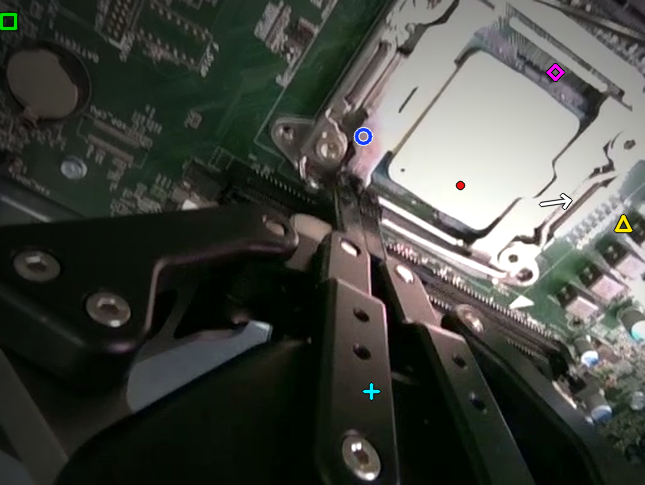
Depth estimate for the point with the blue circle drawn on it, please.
0.140 metres

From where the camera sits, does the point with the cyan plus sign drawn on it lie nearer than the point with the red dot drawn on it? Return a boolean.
true

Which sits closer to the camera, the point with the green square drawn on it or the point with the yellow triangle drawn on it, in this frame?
the point with the green square drawn on it

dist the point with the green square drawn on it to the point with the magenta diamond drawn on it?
0.151 metres

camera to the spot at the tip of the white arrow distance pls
0.151 metres

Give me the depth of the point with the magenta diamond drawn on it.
0.135 metres

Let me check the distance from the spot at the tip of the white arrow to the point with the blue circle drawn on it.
0.067 metres

